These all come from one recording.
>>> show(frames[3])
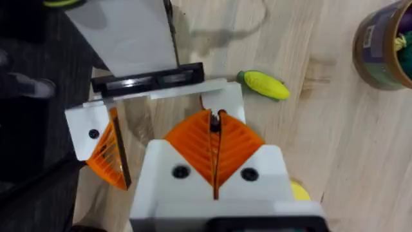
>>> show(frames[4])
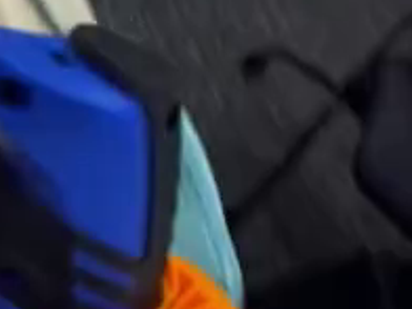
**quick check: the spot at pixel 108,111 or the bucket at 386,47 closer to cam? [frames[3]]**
the spot at pixel 108,111

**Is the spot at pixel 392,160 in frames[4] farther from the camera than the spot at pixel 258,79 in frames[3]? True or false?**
true

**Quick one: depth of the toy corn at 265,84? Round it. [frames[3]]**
38 cm

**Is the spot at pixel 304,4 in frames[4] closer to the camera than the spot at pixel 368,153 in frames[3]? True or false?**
false

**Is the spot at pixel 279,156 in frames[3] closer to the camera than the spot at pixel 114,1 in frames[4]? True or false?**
true

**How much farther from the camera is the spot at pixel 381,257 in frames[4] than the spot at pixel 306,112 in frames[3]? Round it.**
96 cm

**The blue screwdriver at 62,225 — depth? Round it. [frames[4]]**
15 cm

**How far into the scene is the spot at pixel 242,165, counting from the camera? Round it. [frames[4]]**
216 cm

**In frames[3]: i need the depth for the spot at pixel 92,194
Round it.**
43 cm

